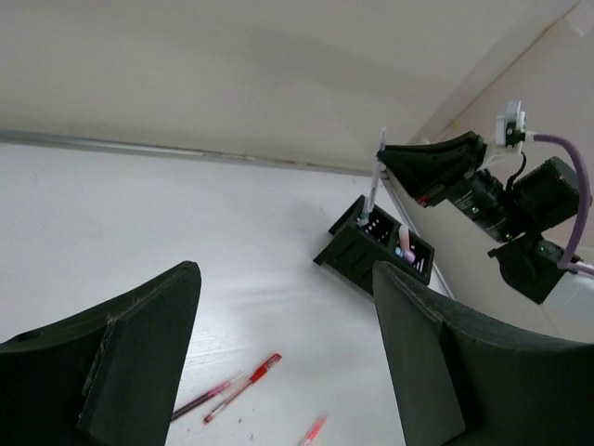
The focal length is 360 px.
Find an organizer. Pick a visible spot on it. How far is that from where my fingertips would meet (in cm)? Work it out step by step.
Where the fingertips would meet: at (285, 267), depth ≈ 14.9 cm
Organizer: at (357, 246), depth ≈ 66.9 cm
Forward = object depth - fingertip depth = 66.9 - 14.9 = 52.0 cm
Right of the fingertips ≈ 11.2 cm
Down from the fingertips ≈ 1.8 cm
Total distance = sqrt(forward^2 + right^2 + down^2) = sqrt(52.0^2 + 11.2^2 + 1.8^2) = 53.2 cm
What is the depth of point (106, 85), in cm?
58.3
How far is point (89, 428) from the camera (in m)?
0.073
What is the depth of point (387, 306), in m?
0.126
